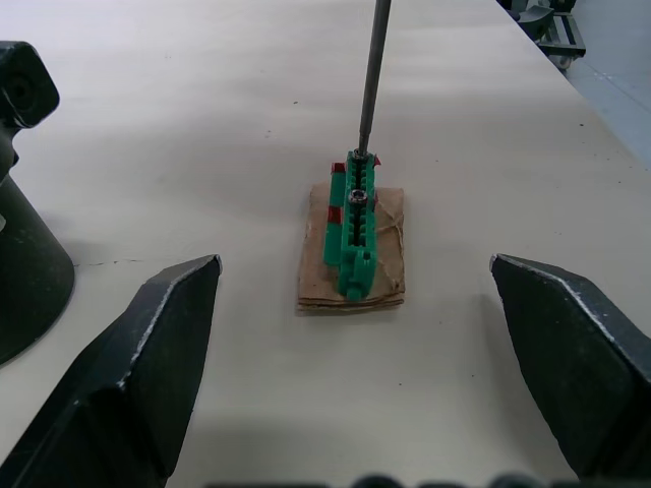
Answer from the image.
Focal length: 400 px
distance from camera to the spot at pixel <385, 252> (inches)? 4.1
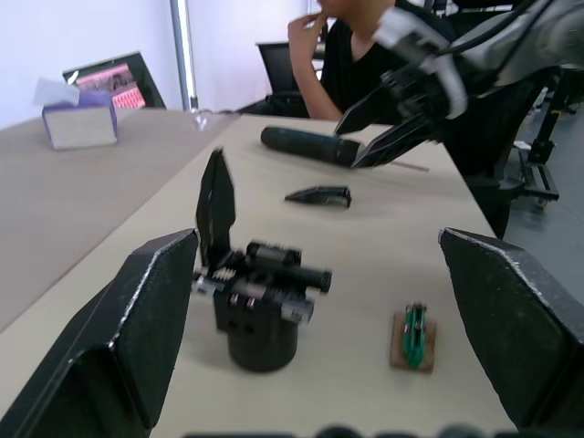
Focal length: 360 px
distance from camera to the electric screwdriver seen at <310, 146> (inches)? 21.0
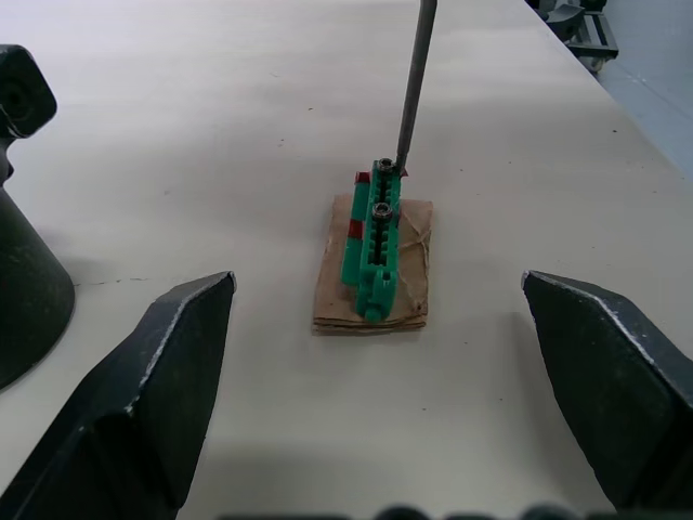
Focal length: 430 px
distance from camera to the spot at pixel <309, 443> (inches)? 3.3
